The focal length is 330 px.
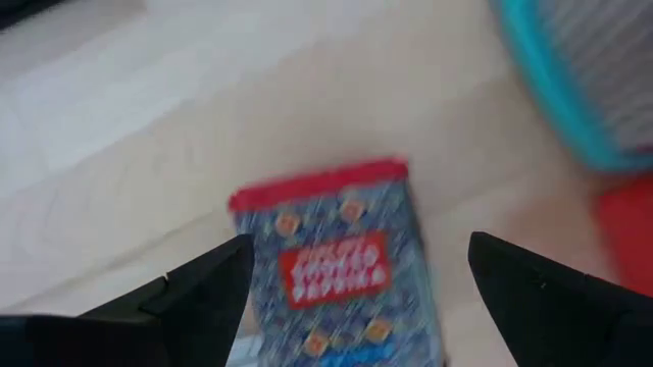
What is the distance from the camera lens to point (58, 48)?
15.0cm

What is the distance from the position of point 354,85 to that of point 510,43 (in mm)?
76

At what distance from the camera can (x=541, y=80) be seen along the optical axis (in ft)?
0.48

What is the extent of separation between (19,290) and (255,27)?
171 mm

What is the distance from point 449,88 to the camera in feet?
0.51

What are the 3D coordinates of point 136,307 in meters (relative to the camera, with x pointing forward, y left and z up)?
(0.060, 0.035, -0.022)

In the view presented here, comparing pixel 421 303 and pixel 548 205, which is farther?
pixel 548 205

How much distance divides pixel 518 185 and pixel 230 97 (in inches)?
5.68

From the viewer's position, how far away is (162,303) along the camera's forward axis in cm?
6.2

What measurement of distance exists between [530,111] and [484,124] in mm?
23

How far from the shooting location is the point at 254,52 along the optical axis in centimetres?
15.2

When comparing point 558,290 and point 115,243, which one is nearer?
point 558,290

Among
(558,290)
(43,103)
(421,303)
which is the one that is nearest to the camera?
(558,290)

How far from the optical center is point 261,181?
157 mm

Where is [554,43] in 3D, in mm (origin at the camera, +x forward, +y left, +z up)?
(143, -99, 63)

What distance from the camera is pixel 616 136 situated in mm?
145

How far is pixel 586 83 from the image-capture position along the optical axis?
0.14m

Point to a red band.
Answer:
(337, 259)
